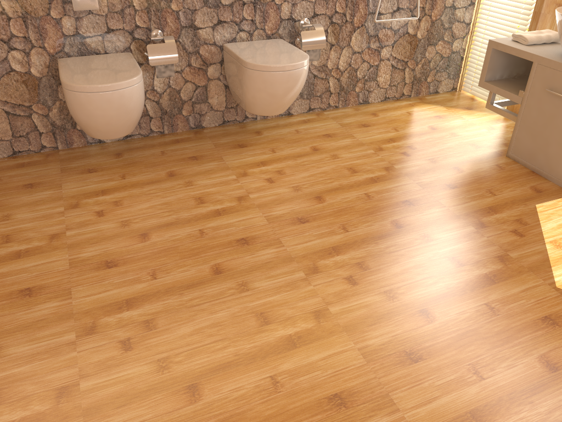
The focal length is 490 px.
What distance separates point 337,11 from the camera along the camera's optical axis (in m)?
2.96

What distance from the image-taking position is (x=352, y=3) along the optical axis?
2973 mm

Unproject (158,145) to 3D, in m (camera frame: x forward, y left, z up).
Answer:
(2.83, 0.71, 0.38)

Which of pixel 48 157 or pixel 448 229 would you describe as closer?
pixel 448 229

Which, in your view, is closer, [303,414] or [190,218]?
[303,414]

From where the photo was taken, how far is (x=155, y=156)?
2.71 meters

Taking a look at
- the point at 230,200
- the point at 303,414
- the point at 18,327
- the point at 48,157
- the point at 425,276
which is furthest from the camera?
the point at 48,157

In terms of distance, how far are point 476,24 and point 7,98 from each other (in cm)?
302

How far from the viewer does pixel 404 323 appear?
1.67m

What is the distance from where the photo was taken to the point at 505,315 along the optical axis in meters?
1.71

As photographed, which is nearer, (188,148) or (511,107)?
(188,148)

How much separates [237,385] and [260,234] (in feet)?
2.54

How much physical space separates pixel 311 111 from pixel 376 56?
1.86 ft

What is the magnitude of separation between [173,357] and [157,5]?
1872 millimetres

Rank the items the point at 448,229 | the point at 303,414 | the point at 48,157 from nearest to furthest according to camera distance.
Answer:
the point at 303,414 < the point at 448,229 < the point at 48,157

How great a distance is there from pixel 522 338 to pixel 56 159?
2.39m

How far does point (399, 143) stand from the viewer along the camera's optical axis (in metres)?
2.90

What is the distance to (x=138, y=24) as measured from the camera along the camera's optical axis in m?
2.56

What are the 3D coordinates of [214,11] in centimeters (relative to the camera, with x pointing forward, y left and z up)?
(268, 36, 110)

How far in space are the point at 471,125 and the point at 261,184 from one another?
1.55 metres

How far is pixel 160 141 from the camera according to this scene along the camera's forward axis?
2871mm

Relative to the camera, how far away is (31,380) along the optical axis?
4.77ft

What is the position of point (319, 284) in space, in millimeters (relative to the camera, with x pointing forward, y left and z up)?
(1829, -145, -277)
